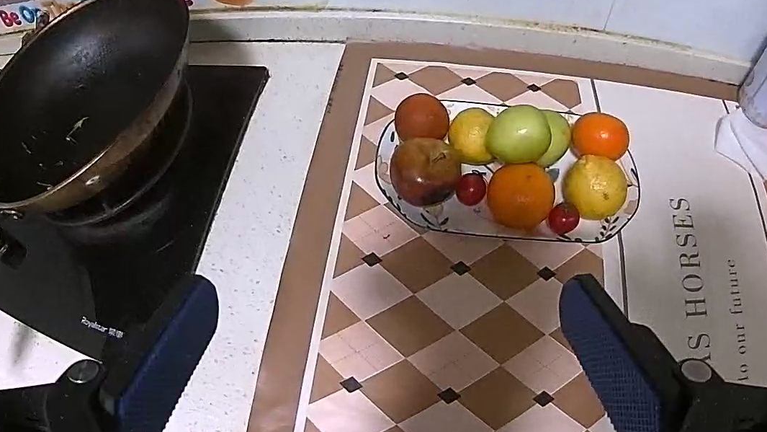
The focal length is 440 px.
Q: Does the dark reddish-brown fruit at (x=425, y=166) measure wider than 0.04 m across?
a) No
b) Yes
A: b
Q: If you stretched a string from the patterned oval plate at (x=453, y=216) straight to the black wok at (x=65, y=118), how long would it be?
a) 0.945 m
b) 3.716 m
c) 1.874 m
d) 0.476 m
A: d
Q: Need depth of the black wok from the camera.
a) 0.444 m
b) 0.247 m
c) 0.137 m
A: a
